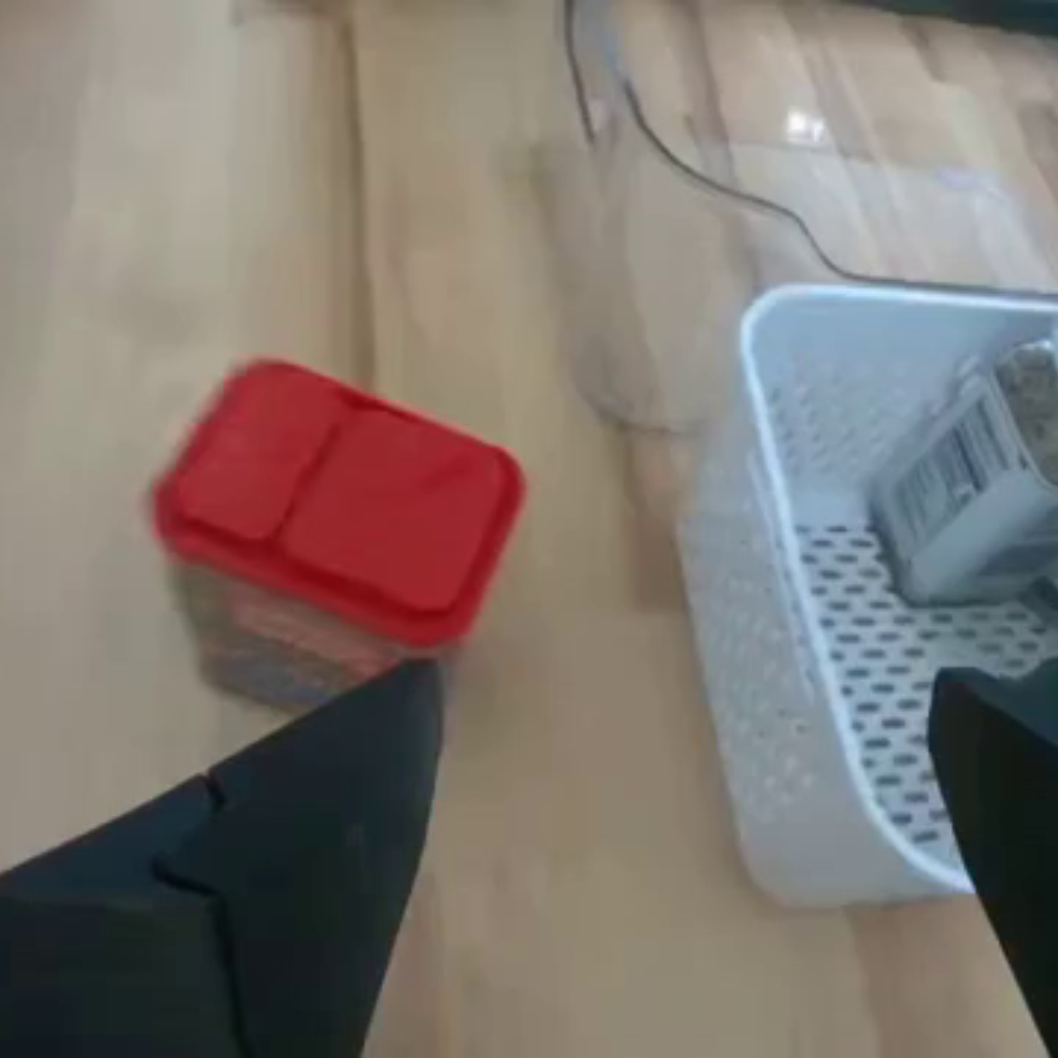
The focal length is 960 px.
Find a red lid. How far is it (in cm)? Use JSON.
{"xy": [324, 498], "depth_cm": 18.4}
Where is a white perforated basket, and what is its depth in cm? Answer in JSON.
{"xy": [803, 753], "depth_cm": 20.2}
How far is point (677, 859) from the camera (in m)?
0.249
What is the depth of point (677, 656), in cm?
27.8
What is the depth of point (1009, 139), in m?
0.464
